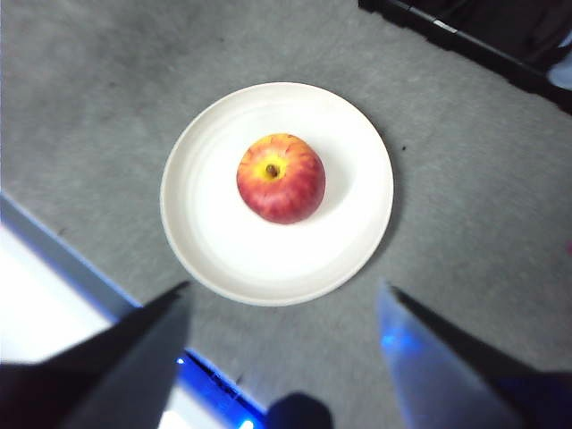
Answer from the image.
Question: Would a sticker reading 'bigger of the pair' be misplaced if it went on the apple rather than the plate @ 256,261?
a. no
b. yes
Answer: b

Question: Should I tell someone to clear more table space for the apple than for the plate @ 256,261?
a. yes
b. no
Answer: b

